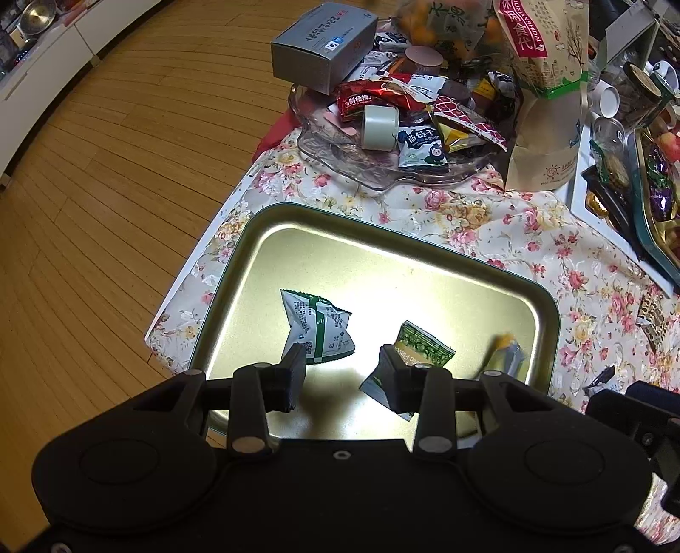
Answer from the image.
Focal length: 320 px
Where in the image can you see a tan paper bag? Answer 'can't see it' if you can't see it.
[548, 128]
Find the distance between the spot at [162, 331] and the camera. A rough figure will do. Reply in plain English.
The distance from the camera to the spot at [162, 331] is 11in.
